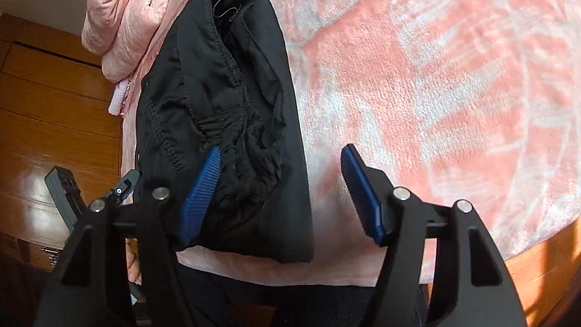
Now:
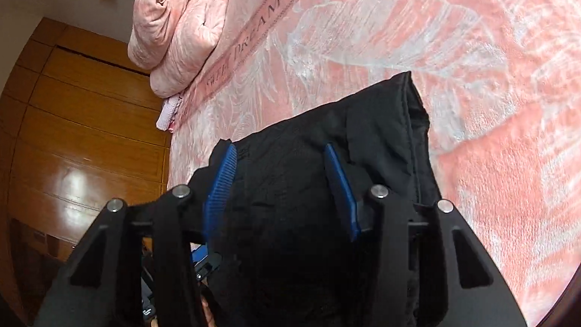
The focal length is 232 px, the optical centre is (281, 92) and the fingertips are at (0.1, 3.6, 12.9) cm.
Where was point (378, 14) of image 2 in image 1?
out of view
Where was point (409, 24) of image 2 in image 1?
out of view
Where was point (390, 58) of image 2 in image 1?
out of view
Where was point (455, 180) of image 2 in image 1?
[317, 61]
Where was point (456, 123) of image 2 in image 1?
[314, 17]
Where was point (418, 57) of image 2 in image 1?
out of view
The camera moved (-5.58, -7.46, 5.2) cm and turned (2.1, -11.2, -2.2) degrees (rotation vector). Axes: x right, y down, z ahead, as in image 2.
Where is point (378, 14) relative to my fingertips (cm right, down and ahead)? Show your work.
In image 1: out of view, so can't triangulate
Estimated depth: about 21.1 cm
Right of the camera: about 9.9 cm
Down from the camera: about -7.9 cm
Offset = (right, down, depth) - fingertips = (9.9, -7.9, 21.1) - (0.1, 3.6, 12.9) = (9.8, -11.5, 8.2) cm
Between the fingers? no
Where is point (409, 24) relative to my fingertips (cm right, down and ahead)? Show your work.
In image 1: out of view, so can't triangulate
Estimated depth: about 17.8 cm
Right of the camera: about 11.4 cm
Down from the camera: about -6.0 cm
Offset = (right, down, depth) - fingertips = (11.4, -6.0, 17.8) - (0.1, 3.6, 12.9) = (11.3, -9.6, 4.9) cm
Between the fingers? no
